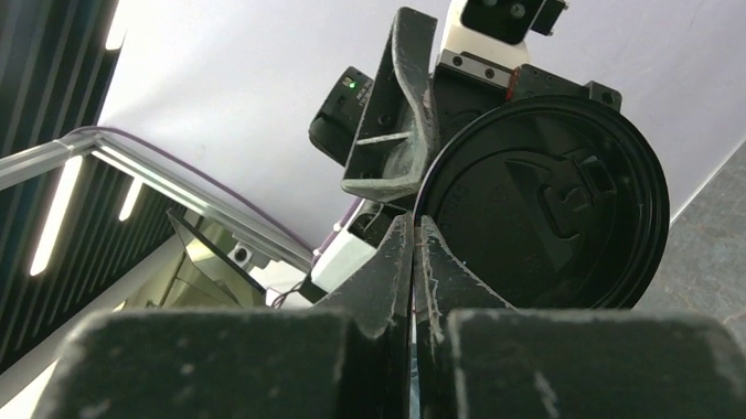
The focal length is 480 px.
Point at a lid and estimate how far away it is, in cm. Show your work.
Location: (543, 196)
Edge pixels: (467, 127), (650, 279)
Size in the image = sqrt((650 - 467)^2 + (279 - 127)^2) = 238 px
True size ≈ 8.5 cm
Depth = focal length * true size / size in the image = 480 * 8.5 / 238 = 17.1 cm
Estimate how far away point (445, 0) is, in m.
0.74
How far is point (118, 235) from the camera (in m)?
4.16
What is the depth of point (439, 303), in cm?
8.0
